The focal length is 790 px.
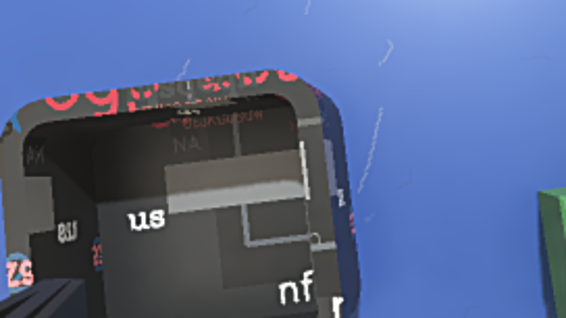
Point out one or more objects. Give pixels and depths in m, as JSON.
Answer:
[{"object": "tray", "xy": [186, 223], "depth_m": 0.287}]

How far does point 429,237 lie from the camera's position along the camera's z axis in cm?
27.3

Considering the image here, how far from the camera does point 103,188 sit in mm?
293

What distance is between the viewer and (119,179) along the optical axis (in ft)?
0.958

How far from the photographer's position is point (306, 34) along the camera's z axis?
282 mm

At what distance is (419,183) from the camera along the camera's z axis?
0.274 m
